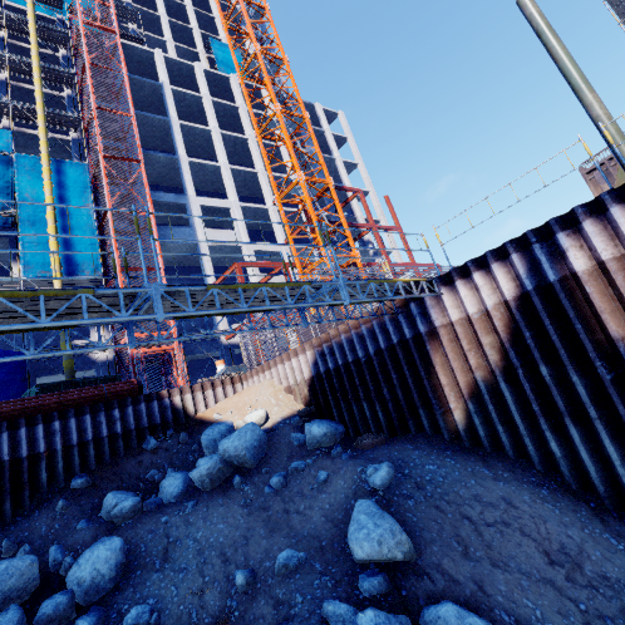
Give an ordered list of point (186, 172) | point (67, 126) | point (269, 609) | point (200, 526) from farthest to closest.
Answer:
point (186, 172) > point (67, 126) > point (200, 526) > point (269, 609)

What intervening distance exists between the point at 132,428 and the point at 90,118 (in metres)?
22.0

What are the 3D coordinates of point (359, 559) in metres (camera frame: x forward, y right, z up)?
(7.68, 0.79, -4.35)

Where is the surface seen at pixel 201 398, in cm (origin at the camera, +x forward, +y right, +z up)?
(1743, -487, -363)

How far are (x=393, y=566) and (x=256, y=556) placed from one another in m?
3.10

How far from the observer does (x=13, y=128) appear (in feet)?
77.7

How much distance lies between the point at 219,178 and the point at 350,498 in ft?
106

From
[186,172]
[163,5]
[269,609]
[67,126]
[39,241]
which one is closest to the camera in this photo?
[269,609]

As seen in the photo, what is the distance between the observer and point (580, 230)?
863 centimetres

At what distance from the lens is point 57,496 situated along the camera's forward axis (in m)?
13.1

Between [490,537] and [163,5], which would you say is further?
[163,5]

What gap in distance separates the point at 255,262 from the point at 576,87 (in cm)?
2055

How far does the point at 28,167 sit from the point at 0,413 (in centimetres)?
1607

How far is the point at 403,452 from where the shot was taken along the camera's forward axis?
1119cm

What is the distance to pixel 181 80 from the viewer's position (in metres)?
37.9

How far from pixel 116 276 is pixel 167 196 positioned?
2501 centimetres

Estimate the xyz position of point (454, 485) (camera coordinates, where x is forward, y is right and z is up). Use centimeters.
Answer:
(972, 316, -383)

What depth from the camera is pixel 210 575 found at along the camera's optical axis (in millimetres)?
9308

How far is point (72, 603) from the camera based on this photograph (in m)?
9.12

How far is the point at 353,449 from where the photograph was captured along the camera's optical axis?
40.3 feet

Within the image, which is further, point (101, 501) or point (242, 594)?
point (101, 501)

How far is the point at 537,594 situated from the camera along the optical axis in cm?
757

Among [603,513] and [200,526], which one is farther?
[200,526]
